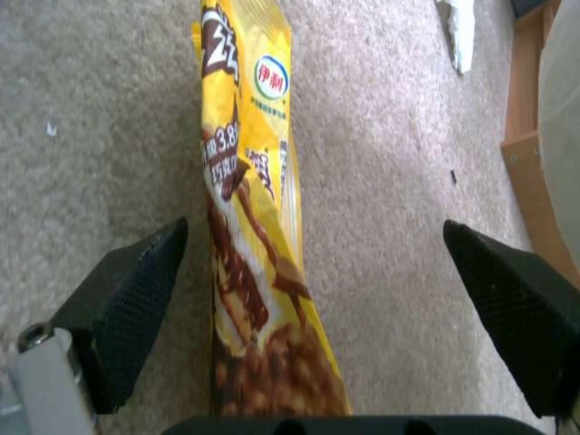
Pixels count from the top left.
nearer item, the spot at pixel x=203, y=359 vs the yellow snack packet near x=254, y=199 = yellow snack packet near x=254, y=199
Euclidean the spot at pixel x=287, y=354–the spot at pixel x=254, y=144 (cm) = 7
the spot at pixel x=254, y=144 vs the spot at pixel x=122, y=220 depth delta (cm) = 2
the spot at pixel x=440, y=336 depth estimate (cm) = 27
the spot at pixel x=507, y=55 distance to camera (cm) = 59
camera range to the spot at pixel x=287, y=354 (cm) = 12
